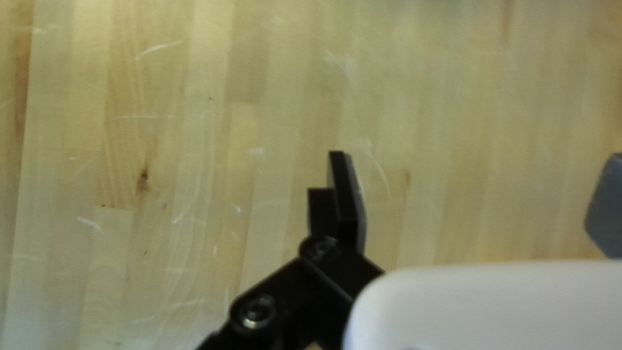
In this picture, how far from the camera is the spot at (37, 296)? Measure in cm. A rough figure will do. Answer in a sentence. Along the camera's viewing axis, the spot at (37, 296) is 32 centimetres out.
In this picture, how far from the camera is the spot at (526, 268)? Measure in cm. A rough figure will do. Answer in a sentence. Along the camera's viewing axis, the spot at (526, 268) is 9 centimetres out.
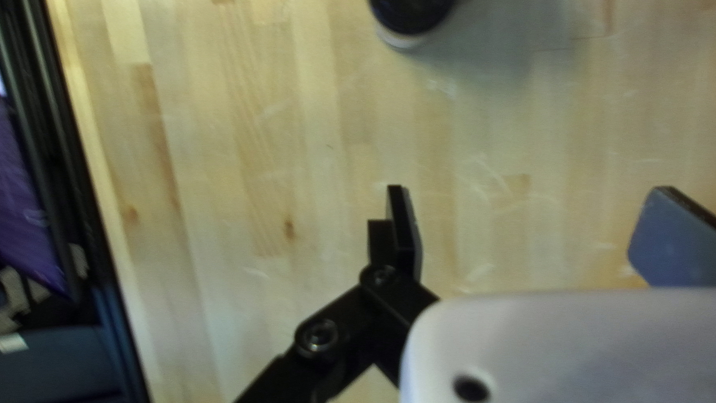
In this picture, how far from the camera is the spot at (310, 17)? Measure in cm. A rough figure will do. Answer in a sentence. Along the camera's viewing axis, the spot at (310, 17) is 30 centimetres out.
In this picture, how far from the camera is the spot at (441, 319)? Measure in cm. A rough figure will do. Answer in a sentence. Along the camera's viewing axis, the spot at (441, 319) is 9 centimetres out.
